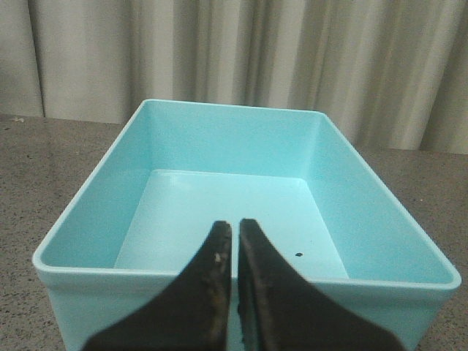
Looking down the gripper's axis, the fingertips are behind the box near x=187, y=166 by 373 millimeters.
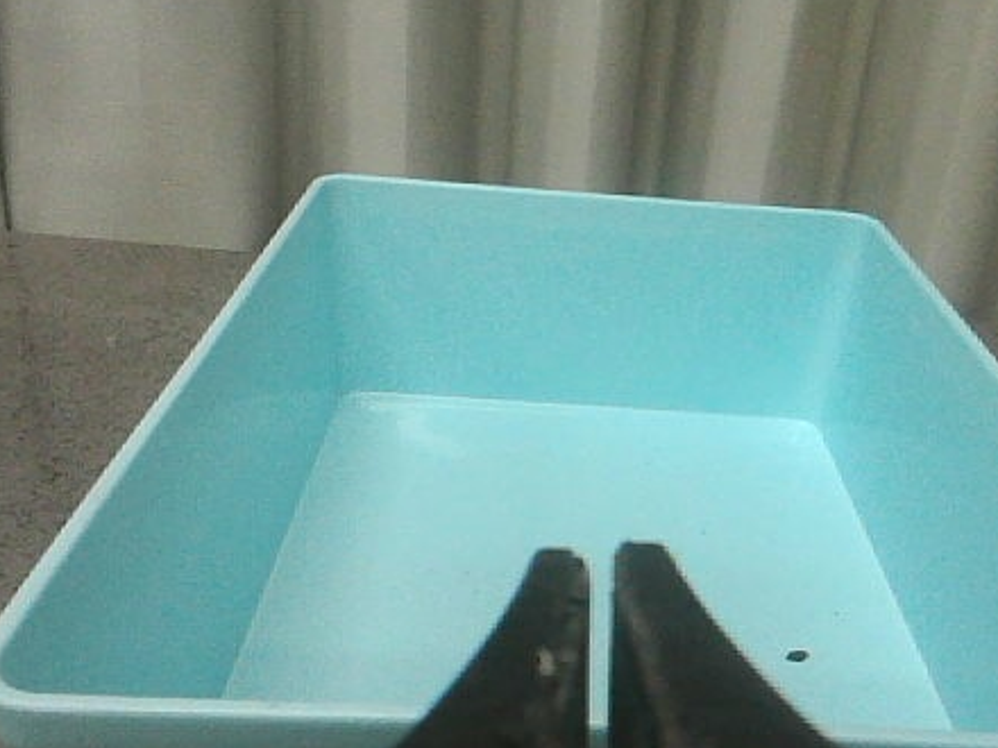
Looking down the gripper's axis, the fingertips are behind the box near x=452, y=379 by 372 millimeters.
